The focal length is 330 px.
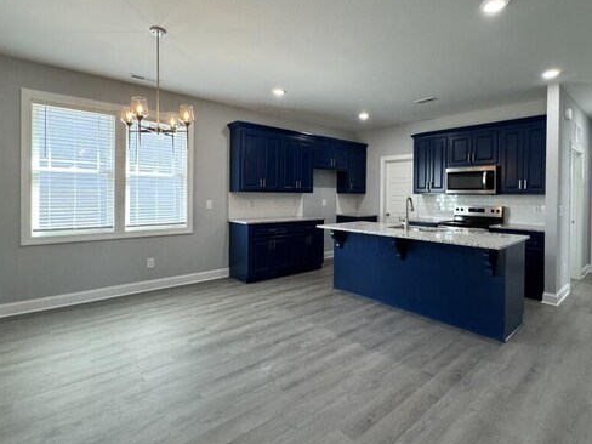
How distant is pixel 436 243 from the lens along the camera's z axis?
338 cm

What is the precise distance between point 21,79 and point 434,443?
16.8 feet

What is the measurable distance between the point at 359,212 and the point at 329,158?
65.1 inches

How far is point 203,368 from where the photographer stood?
274 cm

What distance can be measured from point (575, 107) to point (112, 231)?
676 cm

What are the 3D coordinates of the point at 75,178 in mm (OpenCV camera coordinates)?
(-2649, -548, 4212)

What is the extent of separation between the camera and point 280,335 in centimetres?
329

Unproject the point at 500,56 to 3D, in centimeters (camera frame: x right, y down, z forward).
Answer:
(208, -168, 303)

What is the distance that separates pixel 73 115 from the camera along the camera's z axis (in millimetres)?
4159

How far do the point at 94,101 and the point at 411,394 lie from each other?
468cm

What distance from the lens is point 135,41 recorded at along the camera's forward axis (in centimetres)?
316

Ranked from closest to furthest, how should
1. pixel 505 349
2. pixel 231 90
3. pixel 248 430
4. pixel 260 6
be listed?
pixel 248 430 → pixel 260 6 → pixel 505 349 → pixel 231 90

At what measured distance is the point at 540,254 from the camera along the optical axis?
4058 millimetres

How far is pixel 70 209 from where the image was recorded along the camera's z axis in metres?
4.23

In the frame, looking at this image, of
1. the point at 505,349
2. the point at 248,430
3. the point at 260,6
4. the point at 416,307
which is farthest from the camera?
the point at 416,307

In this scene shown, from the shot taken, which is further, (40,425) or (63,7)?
(63,7)

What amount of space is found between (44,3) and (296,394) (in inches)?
137

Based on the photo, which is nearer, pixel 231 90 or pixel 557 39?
pixel 557 39

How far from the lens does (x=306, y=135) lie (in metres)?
5.95

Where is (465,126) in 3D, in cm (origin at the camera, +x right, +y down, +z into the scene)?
(281, -158, 508)

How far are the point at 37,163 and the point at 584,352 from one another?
5893 millimetres

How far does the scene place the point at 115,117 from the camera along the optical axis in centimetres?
441

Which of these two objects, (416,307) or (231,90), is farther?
(231,90)
